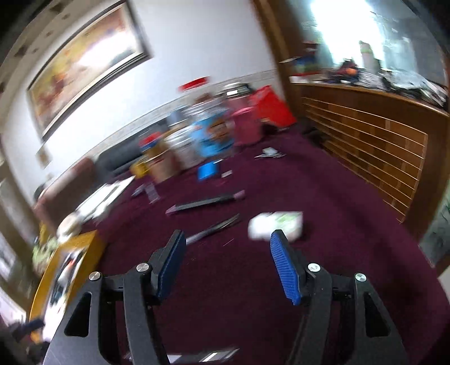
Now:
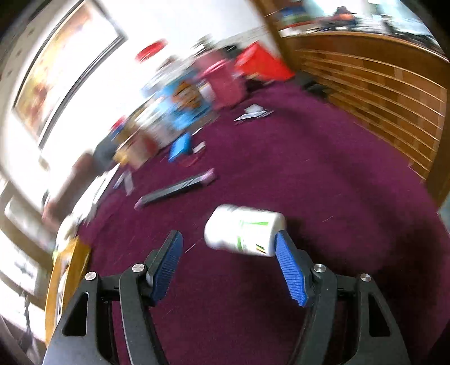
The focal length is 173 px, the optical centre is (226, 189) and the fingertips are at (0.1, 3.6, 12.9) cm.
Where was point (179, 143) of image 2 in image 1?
[207, 167]
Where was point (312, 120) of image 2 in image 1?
[317, 164]
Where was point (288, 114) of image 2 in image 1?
[297, 158]
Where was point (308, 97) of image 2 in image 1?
[313, 145]
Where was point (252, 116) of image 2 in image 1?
[270, 156]
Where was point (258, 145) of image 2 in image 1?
[275, 177]
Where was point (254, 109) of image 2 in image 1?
[270, 151]
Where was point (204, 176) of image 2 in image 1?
[237, 194]
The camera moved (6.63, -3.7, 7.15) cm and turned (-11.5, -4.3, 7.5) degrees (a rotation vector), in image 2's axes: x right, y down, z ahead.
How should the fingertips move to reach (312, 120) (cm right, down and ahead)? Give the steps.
Same point in image 1: (317, 164)
Lens distortion: too large to triangulate
Depth ≈ 19.3 cm
Right of the camera ≈ 11.4 cm
Down from the camera ≈ -9.1 cm
Offset = (right, down, depth) - fingertips = (11.4, -9.1, 19.3) - (0.1, 3.6, 12.9) = (11.3, -12.7, 6.4) cm
Would closing now pinch that exact spot? no
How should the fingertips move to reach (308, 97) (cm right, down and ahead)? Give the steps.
Same point in image 1: (313, 145)
Lens distortion: too large to triangulate
Depth ≈ 23.0 cm
Right of the camera ≈ 13.6 cm
Down from the camera ≈ -15.2 cm
Offset = (right, down, depth) - fingertips = (13.6, -15.2, 23.0) - (0.1, 3.6, 12.9) = (13.5, -18.8, 10.1) cm
Would closing now pinch that exact spot? no
